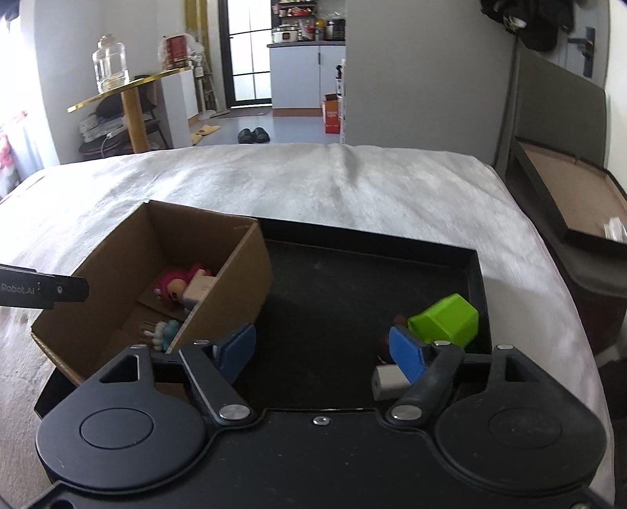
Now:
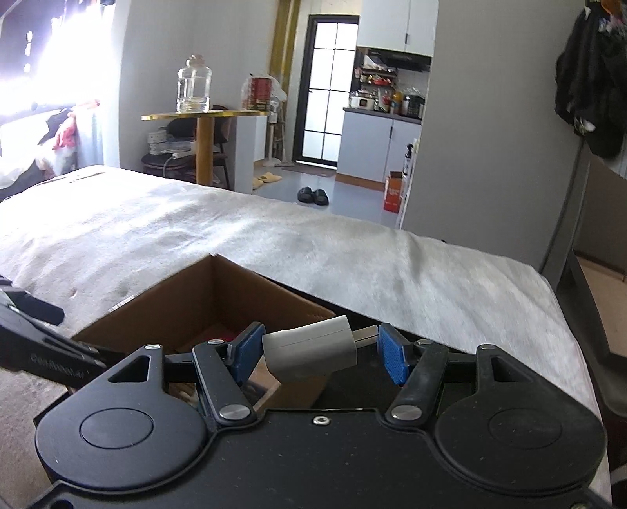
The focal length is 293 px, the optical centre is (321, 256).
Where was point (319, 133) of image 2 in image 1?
[249, 75]
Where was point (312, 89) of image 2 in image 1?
[233, 34]
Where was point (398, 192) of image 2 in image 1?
[336, 114]
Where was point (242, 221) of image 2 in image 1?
[181, 173]
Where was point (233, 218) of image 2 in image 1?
[172, 173]
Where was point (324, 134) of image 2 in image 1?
[253, 74]
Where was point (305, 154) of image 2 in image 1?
[238, 98]
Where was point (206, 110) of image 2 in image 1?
[127, 82]
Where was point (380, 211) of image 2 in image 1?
[322, 135]
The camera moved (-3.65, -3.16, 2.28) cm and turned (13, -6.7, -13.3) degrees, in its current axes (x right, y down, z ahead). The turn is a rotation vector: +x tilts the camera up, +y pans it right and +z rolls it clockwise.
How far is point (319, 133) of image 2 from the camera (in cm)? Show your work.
Match in image 1: (249, 75)
Lens distortion: too large to triangulate
Estimated depth: about 327.8 cm
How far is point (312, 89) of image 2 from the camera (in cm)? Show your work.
Match in image 1: (233, 34)
Lens distortion: too large to triangulate
Estimated depth: about 305.7 cm
